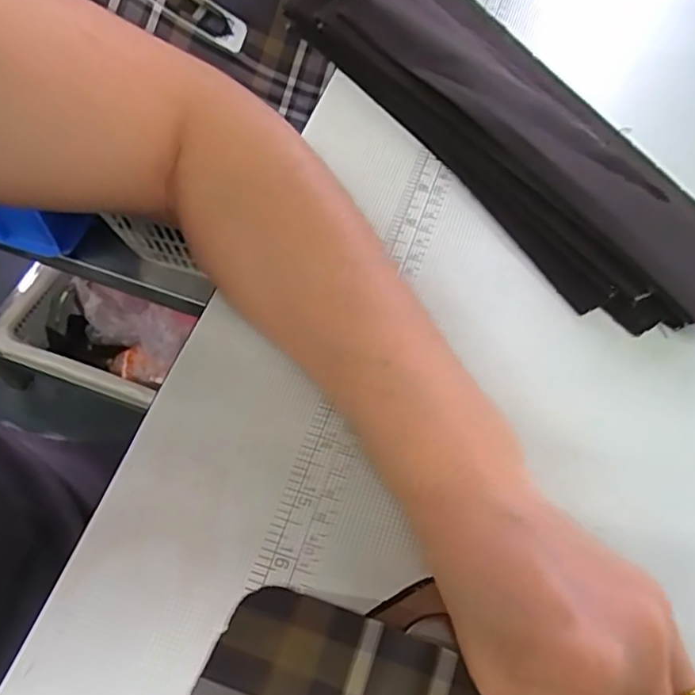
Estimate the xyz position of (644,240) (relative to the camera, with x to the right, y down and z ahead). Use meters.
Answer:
(0.141, -0.050, 0.278)

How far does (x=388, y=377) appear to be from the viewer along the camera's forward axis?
0.215m

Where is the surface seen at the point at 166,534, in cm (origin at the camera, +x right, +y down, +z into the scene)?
(-7.0, 7.2, 22.8)

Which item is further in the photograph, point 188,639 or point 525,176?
point 525,176

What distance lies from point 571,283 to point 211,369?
174 millimetres

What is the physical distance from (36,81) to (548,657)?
0.253 metres

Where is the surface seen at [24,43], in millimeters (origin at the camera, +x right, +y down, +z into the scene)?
(-112, -105, 221)

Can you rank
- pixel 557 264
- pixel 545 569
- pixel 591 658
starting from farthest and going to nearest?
pixel 557 264 → pixel 545 569 → pixel 591 658

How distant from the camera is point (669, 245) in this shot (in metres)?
0.281

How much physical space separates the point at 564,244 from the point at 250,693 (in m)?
0.238

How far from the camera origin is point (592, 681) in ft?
0.469

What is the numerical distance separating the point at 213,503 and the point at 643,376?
200 mm

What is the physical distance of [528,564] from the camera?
0.169 meters

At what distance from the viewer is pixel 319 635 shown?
206mm

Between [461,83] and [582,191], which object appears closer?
[582,191]

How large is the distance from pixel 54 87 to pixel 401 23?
0.223m

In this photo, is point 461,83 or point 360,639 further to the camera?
point 461,83

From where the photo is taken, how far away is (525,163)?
30.6 centimetres

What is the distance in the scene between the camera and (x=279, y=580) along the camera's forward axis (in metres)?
0.218

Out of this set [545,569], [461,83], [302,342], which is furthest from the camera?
[461,83]

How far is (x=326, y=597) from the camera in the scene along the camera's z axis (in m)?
0.214

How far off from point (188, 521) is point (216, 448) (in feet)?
0.104

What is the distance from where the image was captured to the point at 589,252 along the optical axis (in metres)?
0.282
